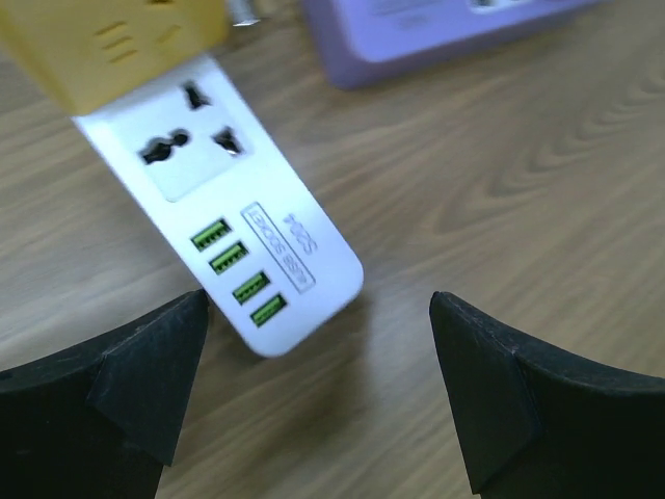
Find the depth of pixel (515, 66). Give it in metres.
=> 0.218 m
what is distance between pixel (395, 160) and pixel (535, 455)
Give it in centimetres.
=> 14.1 cm
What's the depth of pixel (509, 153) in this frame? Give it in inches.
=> 8.3 in
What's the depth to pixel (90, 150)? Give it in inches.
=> 5.9 in
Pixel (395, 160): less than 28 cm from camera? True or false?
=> True
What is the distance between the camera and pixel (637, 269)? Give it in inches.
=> 9.0 in
